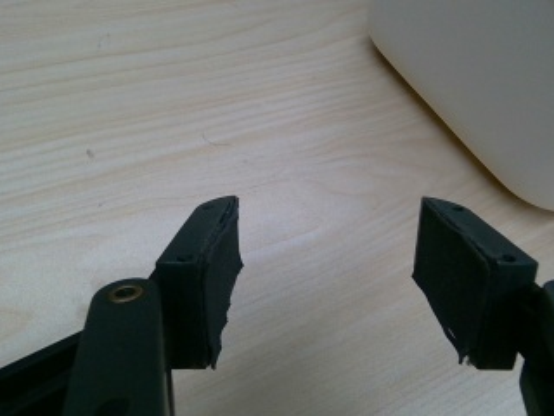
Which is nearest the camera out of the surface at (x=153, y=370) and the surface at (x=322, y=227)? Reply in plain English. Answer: Of the surface at (x=153, y=370) and the surface at (x=322, y=227), the one in front from the camera's view is the surface at (x=153, y=370).
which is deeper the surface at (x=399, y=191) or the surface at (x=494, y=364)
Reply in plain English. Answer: Ranking the surface at (x=399, y=191) and the surface at (x=494, y=364) by depth, the farther comes out as the surface at (x=399, y=191).
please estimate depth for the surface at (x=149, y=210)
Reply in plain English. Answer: The surface at (x=149, y=210) appears at a camera distance of 6.4 in.
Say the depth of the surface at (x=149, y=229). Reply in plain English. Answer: In this image, the depth of the surface at (x=149, y=229) is roughly 6.2 in.
